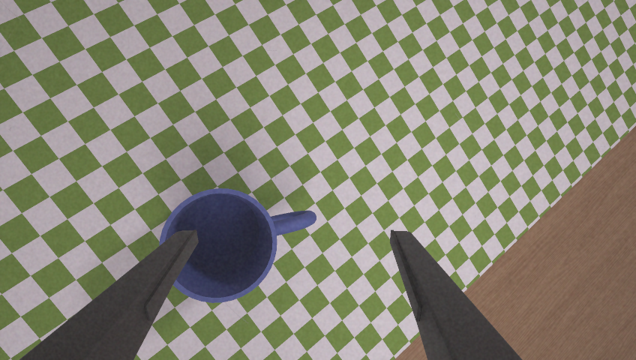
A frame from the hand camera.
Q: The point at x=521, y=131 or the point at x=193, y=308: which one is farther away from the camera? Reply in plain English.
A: As for the point at x=521, y=131 and the point at x=193, y=308, the farther away is the point at x=521, y=131.
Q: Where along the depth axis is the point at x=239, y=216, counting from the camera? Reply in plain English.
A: The camera sees the point at x=239, y=216 at a depth of 28.4 centimeters.
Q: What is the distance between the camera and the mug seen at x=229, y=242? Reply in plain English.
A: The camera sees the mug seen at x=229, y=242 at a depth of 28.1 centimeters.
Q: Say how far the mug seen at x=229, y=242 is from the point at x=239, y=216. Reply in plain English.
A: As the crow flies, the mug seen at x=229, y=242 to the point at x=239, y=216 is 2.3 centimeters.
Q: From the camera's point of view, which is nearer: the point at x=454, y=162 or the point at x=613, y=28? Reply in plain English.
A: Measured from the camera, the closer of the point at x=454, y=162 and the point at x=613, y=28 is the point at x=454, y=162.
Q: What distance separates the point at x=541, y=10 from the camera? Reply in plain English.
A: The distance between the lens and the point at x=541, y=10 is 39.6 centimeters.
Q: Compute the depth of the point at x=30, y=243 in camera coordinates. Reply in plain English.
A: Along the camera's viewing axis, the point at x=30, y=243 is 24.6 centimeters out.
